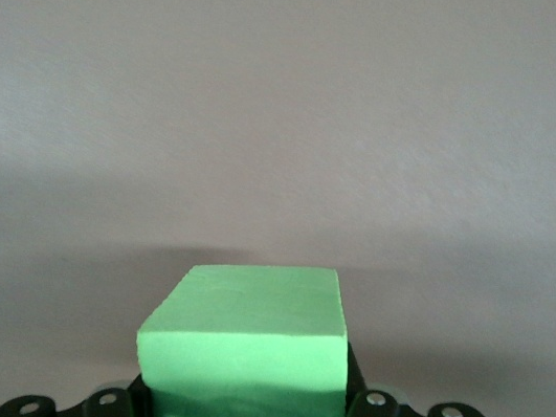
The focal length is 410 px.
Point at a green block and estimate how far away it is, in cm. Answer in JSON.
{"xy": [244, 346], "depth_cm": 11.5}
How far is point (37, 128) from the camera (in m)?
0.224
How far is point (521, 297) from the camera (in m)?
0.264
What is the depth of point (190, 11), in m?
0.227
